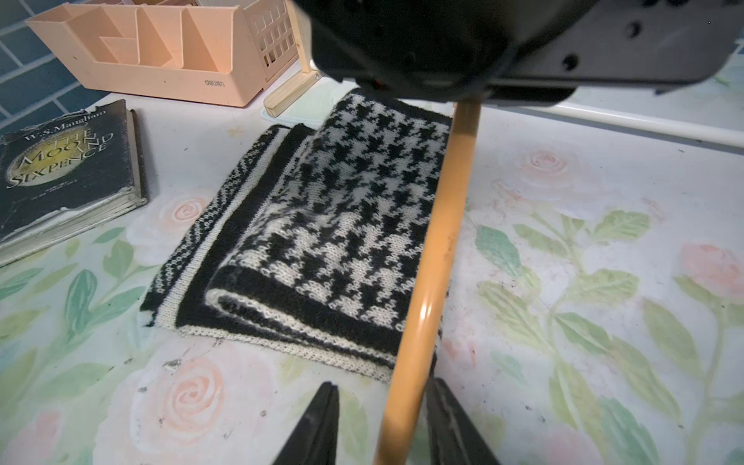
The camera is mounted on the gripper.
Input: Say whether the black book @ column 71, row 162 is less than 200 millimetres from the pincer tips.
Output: No.
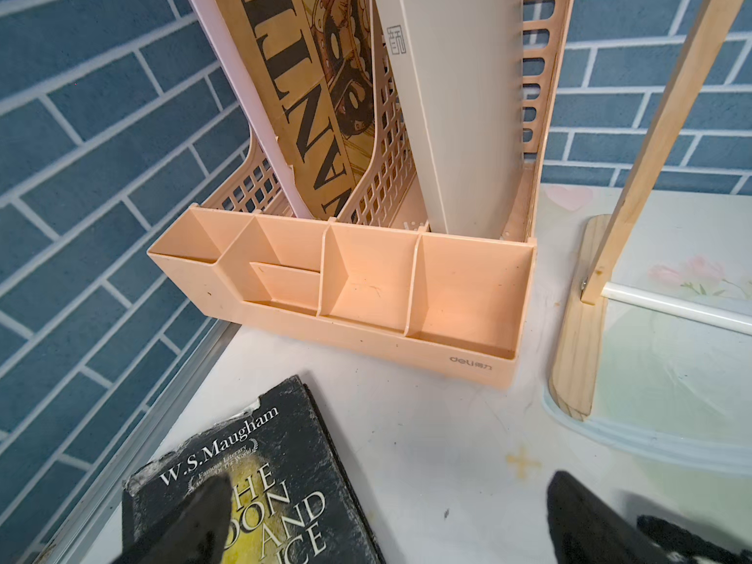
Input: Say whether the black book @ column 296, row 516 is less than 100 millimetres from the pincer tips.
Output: No.
